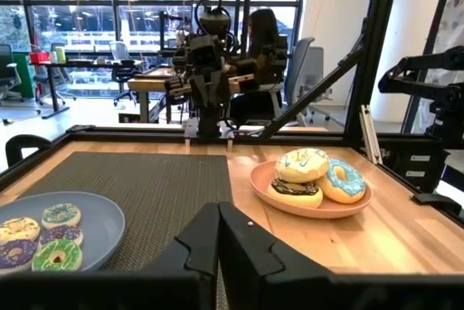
From the lens, the light blue donut at pixel [352, 185] is about 17.4 in away.
The span of the cream donut at pixel [302, 166] from edge to edge is 3.1 in.
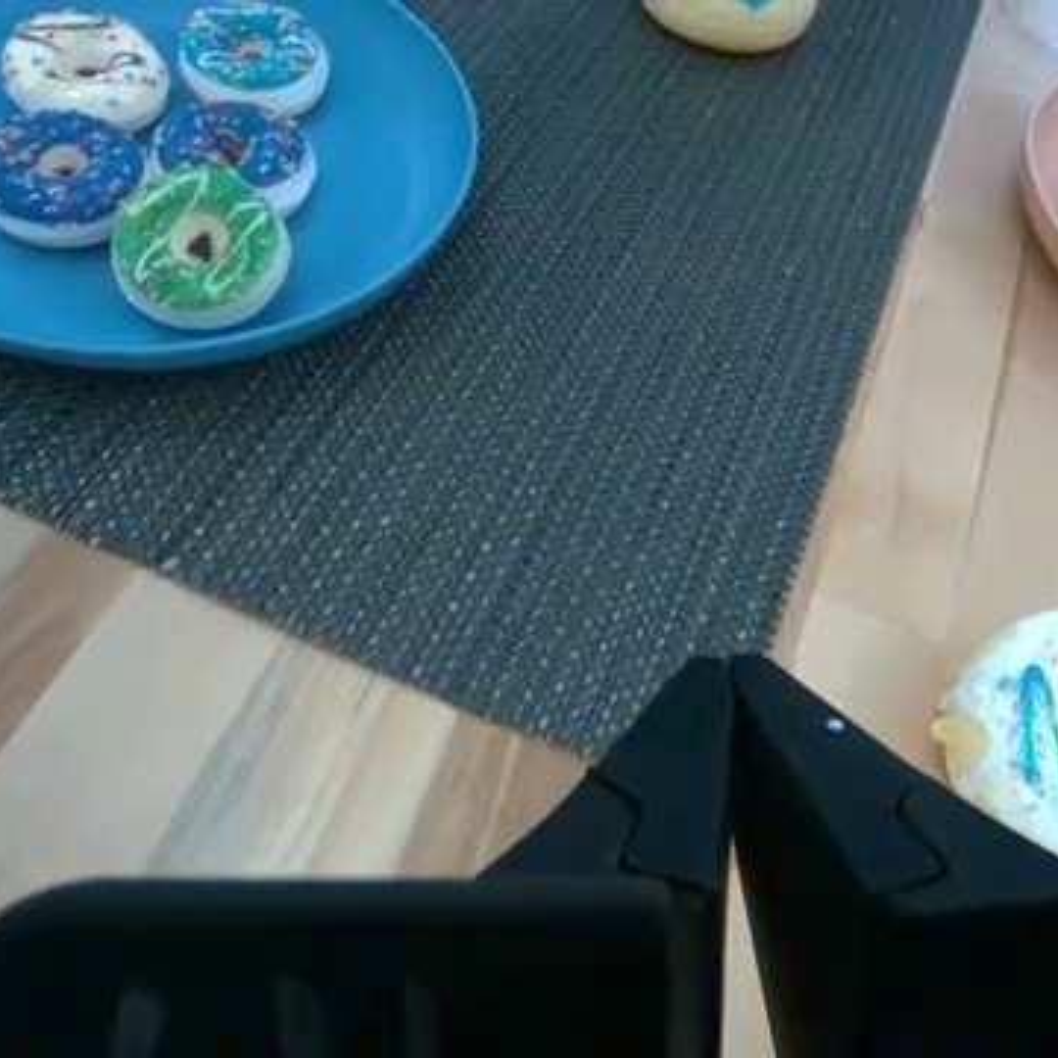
From the lens, the tiny green donut at pixel [201, 239] is about 10.7 in away.
The span of the tiny green donut at pixel [201, 239] from edge to edge is 1.8 in.
